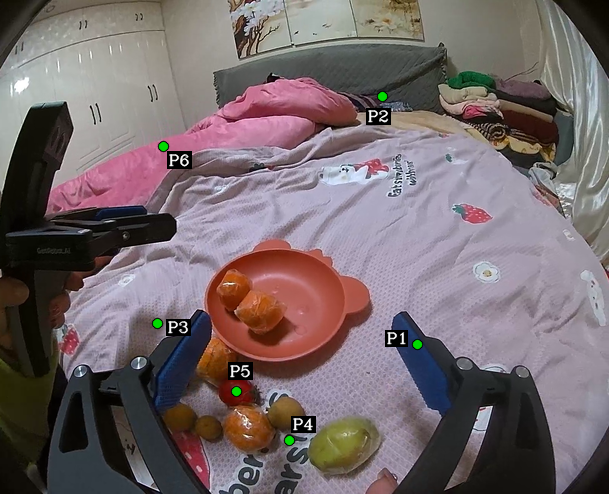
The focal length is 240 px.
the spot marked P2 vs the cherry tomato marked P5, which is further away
the spot marked P2
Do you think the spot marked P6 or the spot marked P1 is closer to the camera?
the spot marked P1
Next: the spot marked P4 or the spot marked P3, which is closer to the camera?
the spot marked P4
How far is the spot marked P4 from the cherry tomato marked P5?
5.9 cm
